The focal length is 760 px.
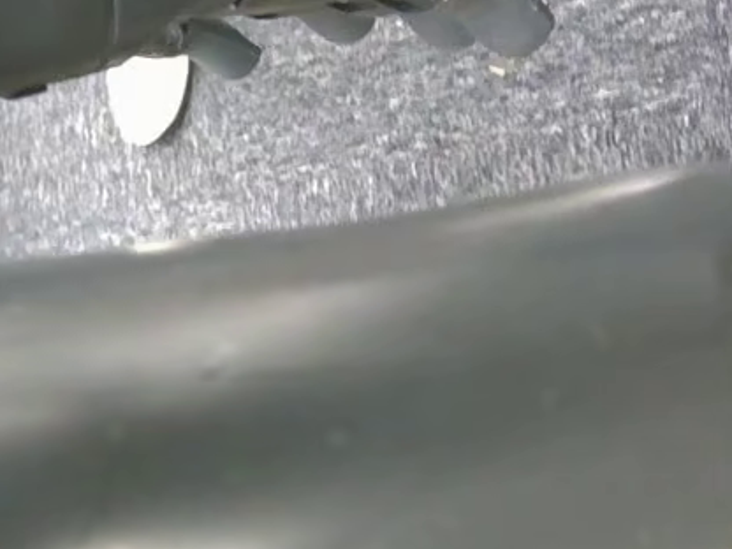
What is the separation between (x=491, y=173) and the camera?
21.54 inches

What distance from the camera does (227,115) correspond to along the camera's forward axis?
0.69 metres

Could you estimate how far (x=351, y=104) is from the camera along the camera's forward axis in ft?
2.02

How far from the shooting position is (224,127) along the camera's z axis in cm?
69.6

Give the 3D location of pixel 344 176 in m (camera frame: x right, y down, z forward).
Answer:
(-0.019, -0.080, 0.621)

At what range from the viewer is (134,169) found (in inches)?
30.26

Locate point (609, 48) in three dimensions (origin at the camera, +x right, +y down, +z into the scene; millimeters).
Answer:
(158, -148, 498)

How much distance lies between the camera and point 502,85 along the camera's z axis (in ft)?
1.77

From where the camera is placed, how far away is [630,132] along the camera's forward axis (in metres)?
0.49

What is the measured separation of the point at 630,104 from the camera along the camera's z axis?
19.41 inches

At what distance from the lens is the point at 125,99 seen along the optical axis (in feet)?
2.49

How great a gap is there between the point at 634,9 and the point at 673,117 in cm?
7.5

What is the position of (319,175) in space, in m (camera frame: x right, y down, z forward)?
(-0.040, -0.084, 0.635)
